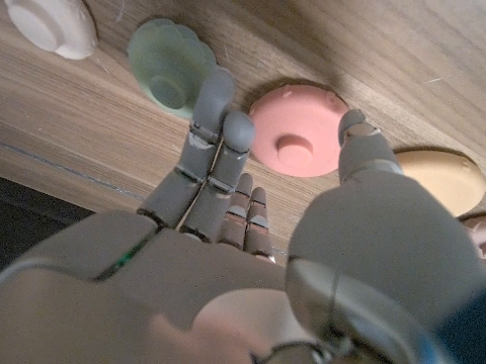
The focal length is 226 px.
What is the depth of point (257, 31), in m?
0.131
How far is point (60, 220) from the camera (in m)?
0.574
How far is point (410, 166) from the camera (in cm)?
16.6
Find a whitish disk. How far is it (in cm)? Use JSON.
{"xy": [48, 23], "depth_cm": 13.3}
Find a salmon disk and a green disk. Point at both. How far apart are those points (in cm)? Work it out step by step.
Salmon disk: at (297, 125), depth ≈ 15.7 cm
Green disk: at (171, 63), depth ≈ 14.0 cm
Gap across the image ≈ 8.8 cm
Depth gap = 15.7 − 14.0 = 1.7 cm
Total distance = √(gap across the image² + depth gap²) = √(8.8² + 1.7²) = 9.0 cm
